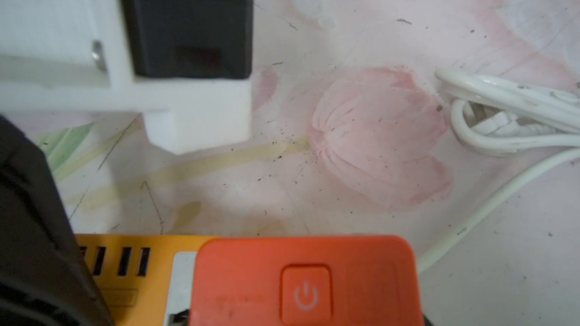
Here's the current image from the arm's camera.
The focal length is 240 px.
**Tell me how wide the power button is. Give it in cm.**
1.2

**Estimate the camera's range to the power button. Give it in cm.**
5.7

